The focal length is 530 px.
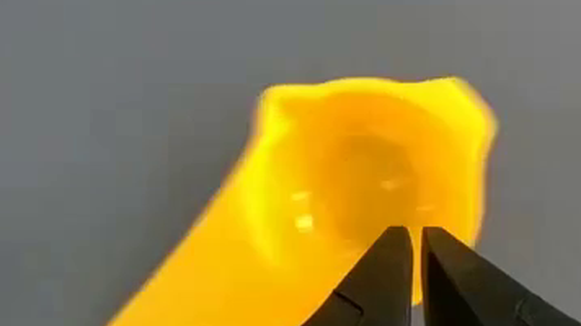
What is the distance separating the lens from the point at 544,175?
143mm

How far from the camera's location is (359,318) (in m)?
0.066

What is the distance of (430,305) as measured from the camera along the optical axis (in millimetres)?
90

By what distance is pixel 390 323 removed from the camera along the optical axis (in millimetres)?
65

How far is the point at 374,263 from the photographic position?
3.32 inches

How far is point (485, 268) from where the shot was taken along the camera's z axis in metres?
0.080
